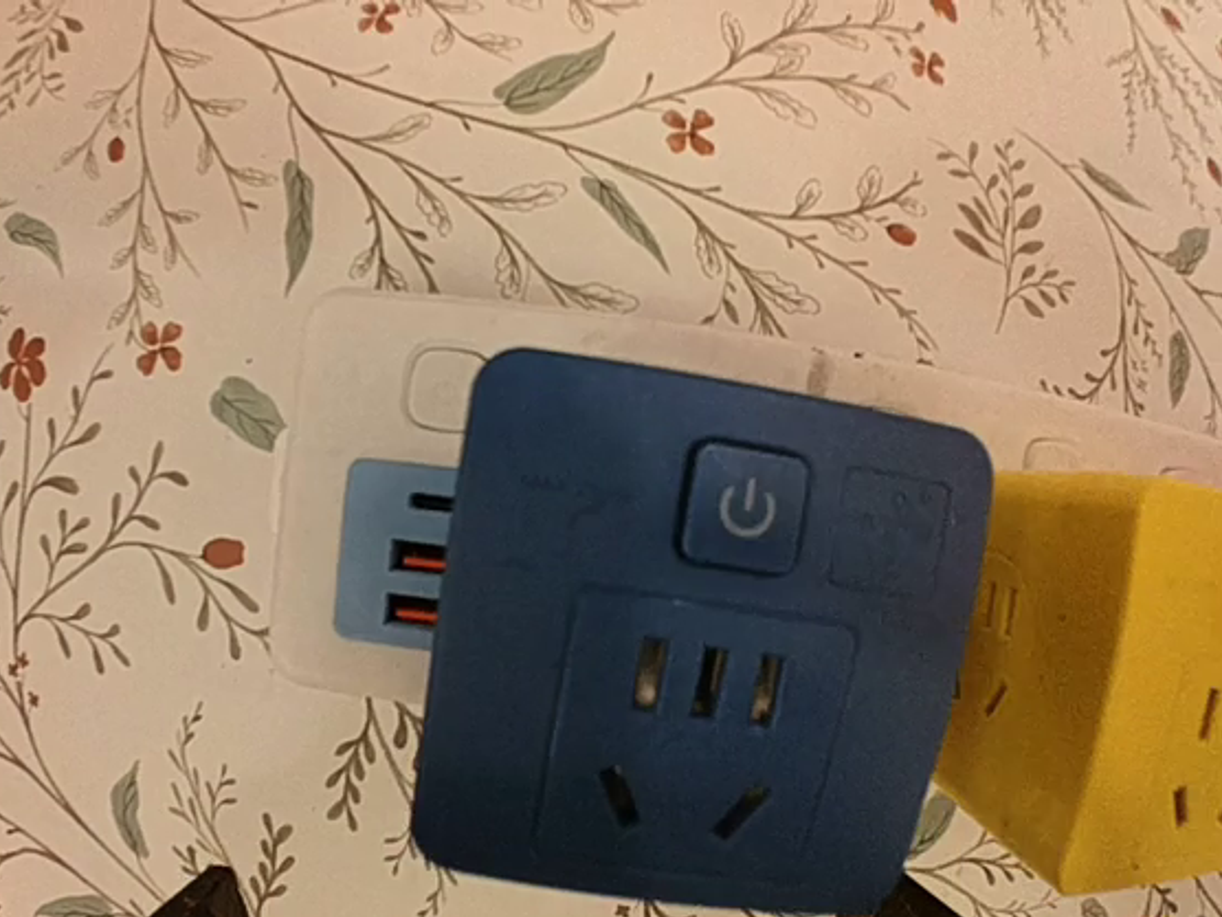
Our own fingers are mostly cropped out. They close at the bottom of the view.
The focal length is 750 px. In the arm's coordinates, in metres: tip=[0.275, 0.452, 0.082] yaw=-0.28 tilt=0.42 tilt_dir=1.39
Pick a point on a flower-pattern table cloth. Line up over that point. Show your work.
Flower-pattern table cloth: at (97, 203)
Going straight down, the gripper lands at: (554, 748)
Error right in the picture ≈ -0.119 m
Error up in the picture ≈ 0.142 m
Picture right, in the arm's axes = (cos(yaw), sin(yaw)) = (cos(-0.28), sin(-0.28)) = (0.961, -0.276)
Picture up, in the arm's axes = (-sin(yaw), cos(yaw)) = (0.276, 0.961)
Move = error right · picture right + error up · picture up = -0.119 · (0.961, -0.276) + 0.142 · (0.276, 0.961) = (-0.075, 0.169) m
Target = tip + move = (0.275, 0.452) + (-0.075, 0.169) = (0.200, 0.621) m
Distance to move = √((-0.075)² + 0.169²) = 0.185 m
Lined up before the move (within 0.02 m)? 0.185 ≥ 0.02, so no
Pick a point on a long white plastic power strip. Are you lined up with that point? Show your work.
Long white plastic power strip: at (390, 363)
Going straight down, the gripper lands at: (554, 748)
Error right in the picture ≈ -0.028 m
Error up in the picture ≈ 0.083 m
Picture right, in the arm's axes = (cos(yaw), sin(yaw)) = (cos(-0.28), sin(-0.28)) = (0.961, -0.276)
Picture up, in the arm's axes = (-sin(yaw), cos(yaw)) = (0.276, 0.961)
Move = error right · picture right + error up · picture up = -0.028 · (0.961, -0.276) + 0.083 · (0.276, 0.961) = (-0.004, 0.087) m
Target = tip + move = (0.275, 0.452) + (-0.004, 0.087) = (0.271, 0.539) m
Distance to move = √((-0.004)² + 0.087²) = 0.087 m
Lined up (within 0.02 m)? 0.087 ≥ 0.02, so no
